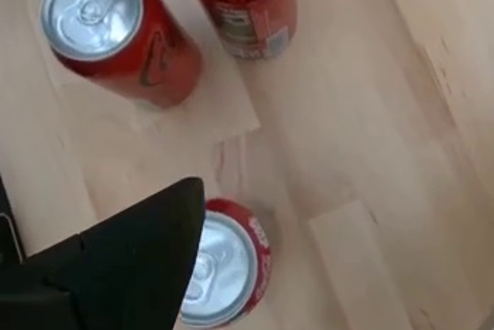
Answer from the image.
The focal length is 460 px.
How far is the red can near [230, 275] beyond where the jaws currently end, along the gripper axis? Reply in plain English.
8.2 cm from the fingertips.
Compute the x-y correction (end-effector frame, no approach) needed to point the gripper at the red can near [230, 275]. Reply in plain English.
Slide 5.0 cm left and 9.3 cm down.
